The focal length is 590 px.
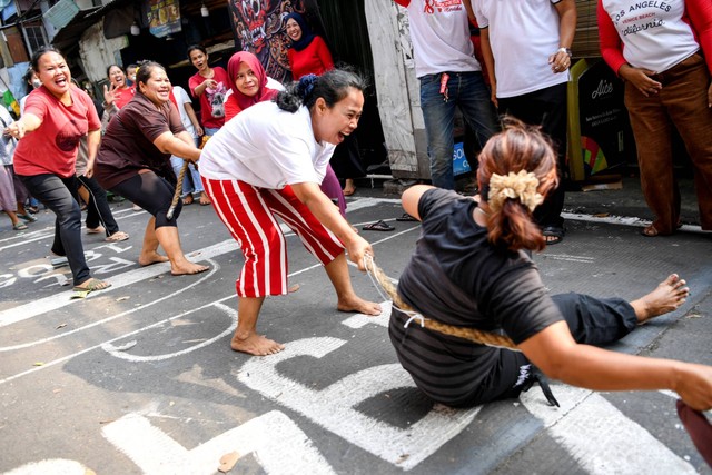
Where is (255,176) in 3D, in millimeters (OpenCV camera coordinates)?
(-553, -336, 3246)

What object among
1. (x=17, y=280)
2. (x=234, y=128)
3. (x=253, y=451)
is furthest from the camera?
(x=17, y=280)

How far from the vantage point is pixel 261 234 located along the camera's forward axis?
325 cm

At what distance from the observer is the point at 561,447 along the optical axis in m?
2.12

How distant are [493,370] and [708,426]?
855mm

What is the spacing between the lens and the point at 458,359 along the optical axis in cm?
220

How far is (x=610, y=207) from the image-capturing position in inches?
189

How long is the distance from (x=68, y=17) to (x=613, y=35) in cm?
1229

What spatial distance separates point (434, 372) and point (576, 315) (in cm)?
73

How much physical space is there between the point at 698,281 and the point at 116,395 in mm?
3136

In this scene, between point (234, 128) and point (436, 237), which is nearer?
point (436, 237)

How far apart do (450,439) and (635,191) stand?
3.75 m

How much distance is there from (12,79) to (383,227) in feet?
64.0

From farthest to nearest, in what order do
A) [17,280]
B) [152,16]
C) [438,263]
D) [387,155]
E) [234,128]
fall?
1. [152,16]
2. [387,155]
3. [17,280]
4. [234,128]
5. [438,263]

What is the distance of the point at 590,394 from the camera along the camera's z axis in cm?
240

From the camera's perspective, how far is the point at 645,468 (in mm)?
1963

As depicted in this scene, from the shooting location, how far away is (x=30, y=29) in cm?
1862

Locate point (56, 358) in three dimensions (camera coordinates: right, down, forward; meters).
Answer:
(-1.83, 0.74, 3.60)

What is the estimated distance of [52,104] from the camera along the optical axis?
481 cm

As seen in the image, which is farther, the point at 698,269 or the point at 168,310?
the point at 168,310

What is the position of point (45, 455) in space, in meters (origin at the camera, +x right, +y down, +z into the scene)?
(-1.34, 0.94, 2.55)

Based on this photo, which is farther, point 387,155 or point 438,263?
point 387,155

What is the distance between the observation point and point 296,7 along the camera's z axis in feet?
23.2
